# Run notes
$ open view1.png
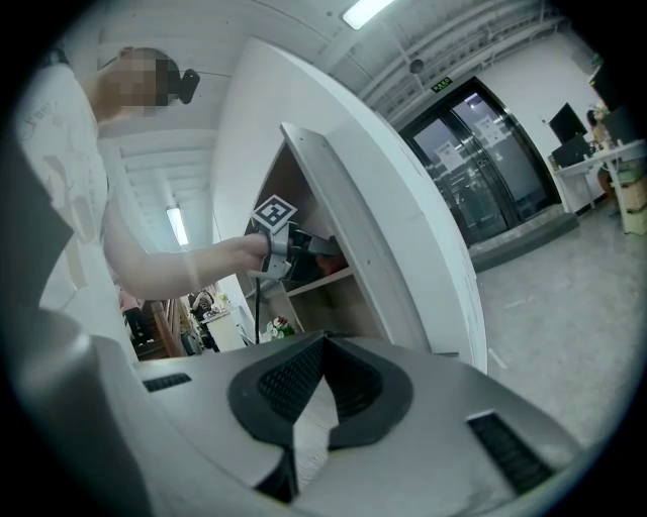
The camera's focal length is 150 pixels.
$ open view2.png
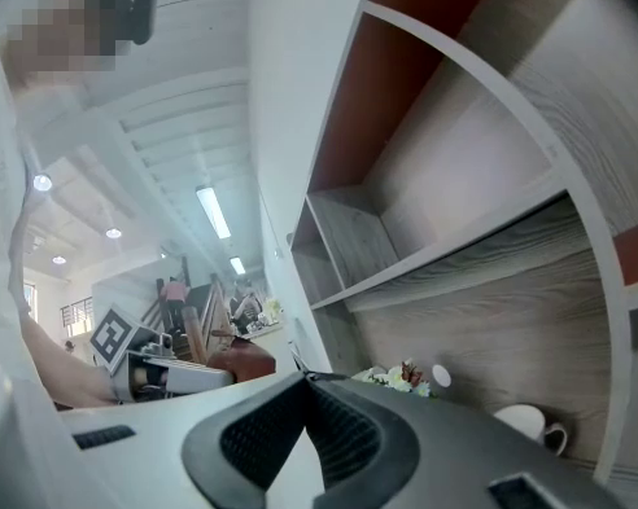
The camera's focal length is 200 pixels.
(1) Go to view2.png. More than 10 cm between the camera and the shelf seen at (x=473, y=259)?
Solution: yes
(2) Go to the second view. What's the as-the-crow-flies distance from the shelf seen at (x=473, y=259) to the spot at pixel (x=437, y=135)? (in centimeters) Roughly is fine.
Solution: 18
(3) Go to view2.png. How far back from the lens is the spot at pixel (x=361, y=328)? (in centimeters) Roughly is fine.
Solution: 60
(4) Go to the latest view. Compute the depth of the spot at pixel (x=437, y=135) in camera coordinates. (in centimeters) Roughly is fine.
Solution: 24
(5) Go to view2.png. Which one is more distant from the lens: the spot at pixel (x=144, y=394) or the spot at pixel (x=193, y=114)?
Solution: spot at pixel (x=193, y=114)
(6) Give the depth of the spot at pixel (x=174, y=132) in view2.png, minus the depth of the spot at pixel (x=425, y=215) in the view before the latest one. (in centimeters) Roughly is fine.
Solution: 119
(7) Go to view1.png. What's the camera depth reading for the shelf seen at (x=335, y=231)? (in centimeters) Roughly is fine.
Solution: 23
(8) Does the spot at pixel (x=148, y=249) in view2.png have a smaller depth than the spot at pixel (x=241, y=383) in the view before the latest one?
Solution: no
